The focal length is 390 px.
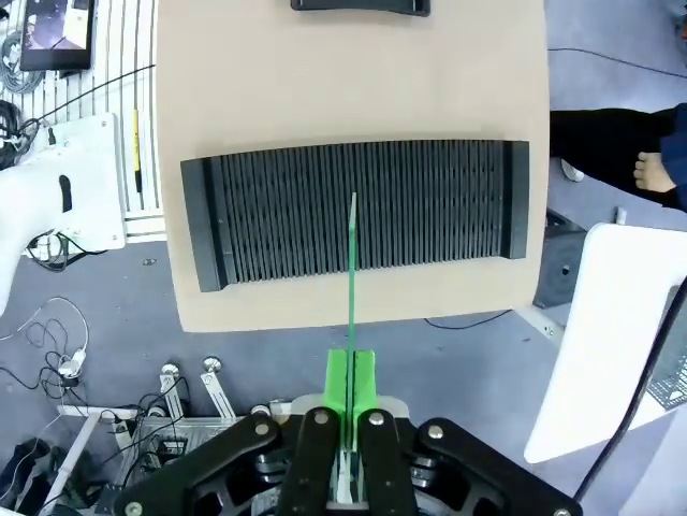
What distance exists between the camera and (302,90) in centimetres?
48.1

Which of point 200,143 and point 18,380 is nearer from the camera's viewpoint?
point 200,143

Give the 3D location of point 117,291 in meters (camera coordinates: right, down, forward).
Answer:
(-0.968, 0.103, 1.455)

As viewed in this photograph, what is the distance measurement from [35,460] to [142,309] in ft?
4.214

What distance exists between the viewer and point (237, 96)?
0.471 metres

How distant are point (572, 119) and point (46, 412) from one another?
2.735 meters

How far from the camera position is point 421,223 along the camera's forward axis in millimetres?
541

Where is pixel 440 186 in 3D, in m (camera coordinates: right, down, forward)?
(0.138, -0.115, 0.527)

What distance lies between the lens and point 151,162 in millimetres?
597

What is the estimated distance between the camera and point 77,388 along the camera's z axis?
5.108 ft

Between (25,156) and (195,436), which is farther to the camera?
(195,436)

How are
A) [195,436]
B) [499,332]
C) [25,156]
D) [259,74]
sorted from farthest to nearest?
[499,332] > [195,436] > [25,156] > [259,74]

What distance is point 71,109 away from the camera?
0.540 m

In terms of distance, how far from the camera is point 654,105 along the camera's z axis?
1.430m

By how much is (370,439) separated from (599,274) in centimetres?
76.2

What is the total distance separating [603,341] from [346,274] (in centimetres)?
62.5

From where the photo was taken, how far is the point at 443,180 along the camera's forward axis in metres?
0.526

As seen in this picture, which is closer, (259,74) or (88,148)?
(259,74)

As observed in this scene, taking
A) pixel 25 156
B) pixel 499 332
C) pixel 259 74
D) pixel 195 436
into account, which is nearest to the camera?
pixel 259 74

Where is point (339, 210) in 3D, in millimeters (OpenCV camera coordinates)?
(-5, -78, 518)

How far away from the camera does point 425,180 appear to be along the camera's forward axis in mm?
522

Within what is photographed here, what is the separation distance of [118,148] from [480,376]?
5.892ft

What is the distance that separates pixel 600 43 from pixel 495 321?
1.470 m
